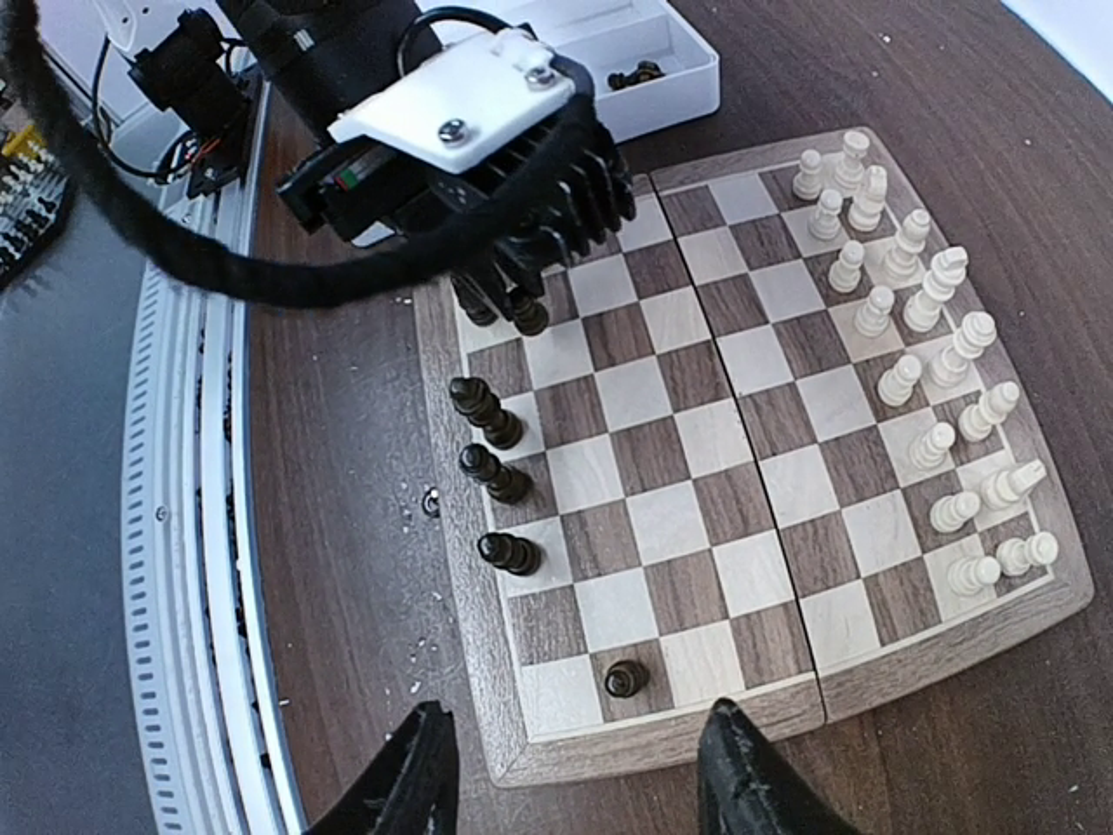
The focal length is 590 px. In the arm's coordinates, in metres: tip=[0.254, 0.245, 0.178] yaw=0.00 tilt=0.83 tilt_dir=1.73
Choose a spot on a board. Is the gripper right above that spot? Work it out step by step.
Board: pixel (724, 512)
Going straight down, the gripper lands at: (635, 686)
Gap right in the picture ≈ 0.039 m
Gap up in the picture ≈ 0.069 m
Picture right, in the arm's axes = (cos(yaw), sin(yaw)) = (cos(0.00), sin(0.00)) = (1.000, 0.000)
Picture up, in the arm's axes = (-sin(yaw), cos(yaw)) = (0.000, 1.000)
Move = gap right × picture right + gap up × picture up = 0.039 × (1.000, 0.000) + 0.069 × (0.000, 1.000) = (0.039, 0.069) m
Target = tip + move = (0.254, 0.245) + (0.039, 0.069) = (0.293, 0.314) m
Length of the move = √(0.039² + 0.069²) = 0.079 m
Lined up (within 0.02 m)? 0.079 ≥ 0.02, so no
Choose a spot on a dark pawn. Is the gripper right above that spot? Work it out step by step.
Dark pawn: pixel (515, 555)
Going straight down, the gripper lands at: (635, 686)
Gap right in the picture ≈ -0.043 m
Gap up in the picture ≈ 0.052 m
Picture right, in the arm's axes = (cos(yaw), sin(yaw)) = (cos(0.00), sin(0.00)) = (1.000, 0.000)
Picture up, in the arm's axes = (-sin(yaw), cos(yaw)) = (0.000, 1.000)
Move = gap right × picture right + gap up × picture up = -0.043 × (1.000, 0.000) + 0.052 × (0.000, 1.000) = (-0.043, 0.052) m
Target = tip + move = (0.254, 0.245) + (-0.043, 0.052) = (0.211, 0.297) m
Length of the move = √((-0.043)² + 0.052²) = 0.067 m
Lined up (within 0.02 m)? 0.067 ≥ 0.02, so no
